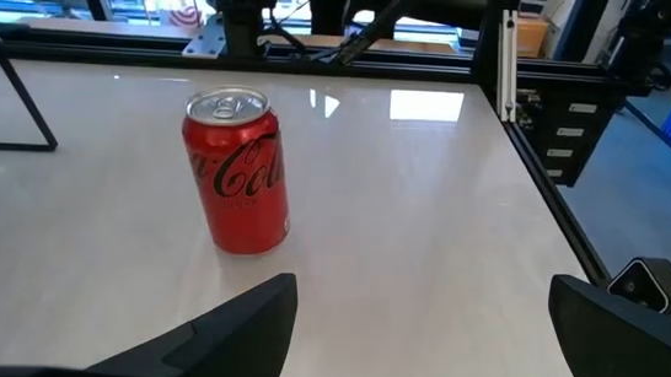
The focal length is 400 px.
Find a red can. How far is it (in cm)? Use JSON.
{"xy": [231, 124], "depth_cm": 24.7}
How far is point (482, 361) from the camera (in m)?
0.283
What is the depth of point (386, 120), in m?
0.516
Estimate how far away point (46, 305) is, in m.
0.284
